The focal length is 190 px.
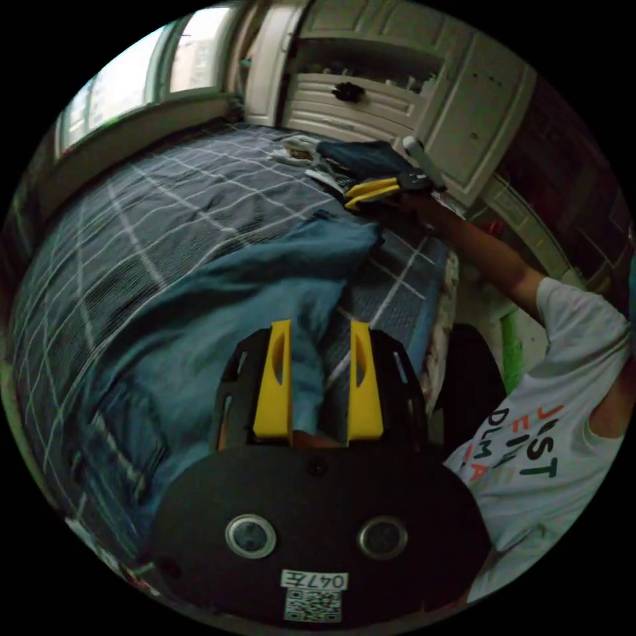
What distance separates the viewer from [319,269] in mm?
452

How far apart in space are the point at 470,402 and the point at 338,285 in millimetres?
511

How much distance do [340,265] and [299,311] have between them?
0.183 m

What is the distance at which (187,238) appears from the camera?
44.6 centimetres

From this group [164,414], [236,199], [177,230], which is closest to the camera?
[164,414]

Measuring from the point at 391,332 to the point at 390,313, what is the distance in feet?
0.188

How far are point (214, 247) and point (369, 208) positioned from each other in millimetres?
640

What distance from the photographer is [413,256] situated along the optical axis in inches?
25.54

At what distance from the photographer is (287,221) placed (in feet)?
1.880

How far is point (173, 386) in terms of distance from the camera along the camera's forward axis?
254 mm

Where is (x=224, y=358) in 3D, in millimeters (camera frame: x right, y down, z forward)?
(-165, 59, 296)

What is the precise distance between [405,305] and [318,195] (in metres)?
0.603

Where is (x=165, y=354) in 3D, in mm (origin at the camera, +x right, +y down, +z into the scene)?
(-299, 57, 286)

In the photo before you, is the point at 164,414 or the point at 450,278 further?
the point at 450,278

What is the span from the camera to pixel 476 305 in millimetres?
1848

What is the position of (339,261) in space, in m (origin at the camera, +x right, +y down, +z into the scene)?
(0.051, -0.164, 0.468)

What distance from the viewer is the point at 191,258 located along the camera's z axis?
416mm

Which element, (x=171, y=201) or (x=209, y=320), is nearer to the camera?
(x=209, y=320)

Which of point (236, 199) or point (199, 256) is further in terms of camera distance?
point (236, 199)

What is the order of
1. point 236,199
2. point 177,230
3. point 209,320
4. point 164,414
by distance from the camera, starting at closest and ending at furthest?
point 164,414 < point 209,320 < point 177,230 < point 236,199

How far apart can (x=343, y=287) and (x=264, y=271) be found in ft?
0.644

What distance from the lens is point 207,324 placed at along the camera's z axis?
331 mm

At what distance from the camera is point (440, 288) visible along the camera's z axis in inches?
24.21
